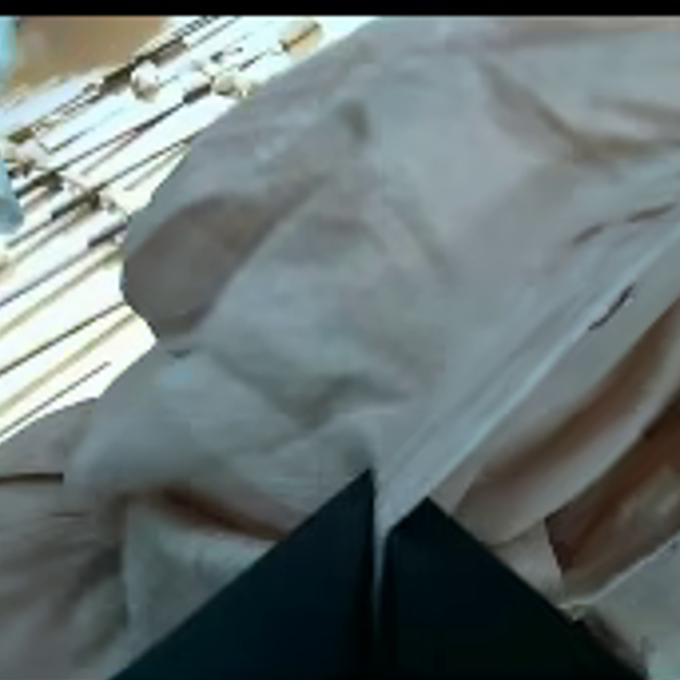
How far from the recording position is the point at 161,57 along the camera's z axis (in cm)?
52.8

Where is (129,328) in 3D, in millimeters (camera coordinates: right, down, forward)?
(-112, -6, 508)

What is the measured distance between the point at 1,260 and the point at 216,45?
0.166 m

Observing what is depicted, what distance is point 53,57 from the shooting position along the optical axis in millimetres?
529

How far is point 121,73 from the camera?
1.728ft

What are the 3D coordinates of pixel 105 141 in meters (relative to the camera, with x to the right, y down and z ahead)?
(-0.127, -0.108, 0.522)

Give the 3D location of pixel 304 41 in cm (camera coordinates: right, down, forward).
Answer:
(-2.0, -16.4, 52.8)

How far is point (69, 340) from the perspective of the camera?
508 millimetres

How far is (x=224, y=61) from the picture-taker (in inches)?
20.76

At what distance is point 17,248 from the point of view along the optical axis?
516mm

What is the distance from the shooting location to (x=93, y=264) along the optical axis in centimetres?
51.4

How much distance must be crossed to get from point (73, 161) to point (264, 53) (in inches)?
4.69

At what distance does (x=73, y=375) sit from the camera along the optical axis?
50.5 cm

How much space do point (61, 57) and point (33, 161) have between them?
60mm

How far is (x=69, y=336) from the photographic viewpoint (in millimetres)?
510
